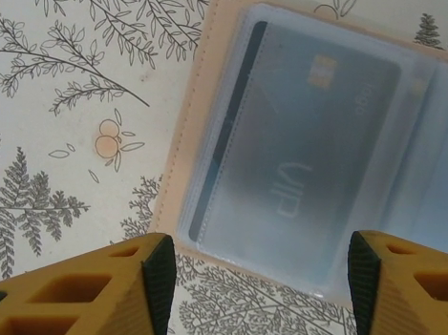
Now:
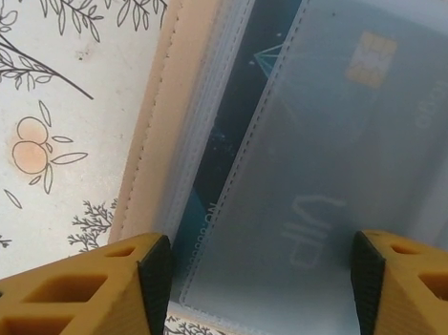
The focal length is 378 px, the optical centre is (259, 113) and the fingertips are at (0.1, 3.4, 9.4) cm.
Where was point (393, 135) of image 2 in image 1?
[341, 119]
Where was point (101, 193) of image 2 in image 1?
[152, 170]
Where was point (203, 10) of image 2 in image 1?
[220, 46]
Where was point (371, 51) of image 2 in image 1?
[321, 66]
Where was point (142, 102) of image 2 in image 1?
[181, 106]
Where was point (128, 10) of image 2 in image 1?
[173, 48]
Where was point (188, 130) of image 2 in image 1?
[210, 121]
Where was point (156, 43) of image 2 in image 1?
[190, 68]
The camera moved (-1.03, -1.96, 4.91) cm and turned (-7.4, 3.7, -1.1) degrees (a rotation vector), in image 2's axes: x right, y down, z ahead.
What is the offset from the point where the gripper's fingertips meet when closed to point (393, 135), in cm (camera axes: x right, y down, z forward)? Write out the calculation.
Match in image 1: (341, 119)
Lens distortion: small
With the camera's turn undone = (341, 119) rotated by (7.4, -3.7, 1.1) degrees = (316, 72)
Disparity in x = 316 - 393 = -77 px
Pixels from centre = 316 - 259 = 57 px
Depth = (focal length * move right - pixels from centre * move ahead) / disparity = (378 * (-1.03) - 57 * 4.91) / (-77) = (-389.34 - 279.87) / (-77) = -669.21 / (-77) = 8.7 cm
Right of the camera = (x - centre x) * depth / focal length = (393 - 259) * 8.7 / 378 = 3.1 cm
Down from the camera = (y - centre y) * depth / focal length = (135 - 113) * 8.7 / 378 = 0.5 cm
From the fingertips = (right, down, depth) - fingertips = (3.1, 0.5, 8.7) - (0.1, 3.4, 9.4) = (3.0, -2.9, -0.7) cm
Between the fingers? no
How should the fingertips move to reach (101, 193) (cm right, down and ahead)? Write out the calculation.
Match in image 1: (152, 170)
Lens distortion: small
With the camera's turn undone = (152, 170) rotated by (7.4, -3.7, 1.1) degrees = (126, 119)
Disparity in y = 119 - 193 = -74 px
Pixels from centre = 119 - 113 = 6 px
Depth = (focal length * move down - pixels from centre * move ahead) / disparity = (378 * (-1.96) - 6 * 4.91) / (-74) = (-740.88 - 29.46) / (-74) = -770.34 / (-74) = 10.4 cm
Right of the camera = (x - centre x) * depth / focal length = (101 - 259) * 10.4 / 378 = -4.3 cm
Down from the camera = (y - centre y) * depth / focal length = (193 - 113) * 10.4 / 378 = 2.2 cm
From the fingertips = (right, down, depth) - fingertips = (-4.3, 2.2, 10.4) - (0.1, 3.4, 9.4) = (-4.4, -1.2, 1.0) cm
Between the fingers? maybe
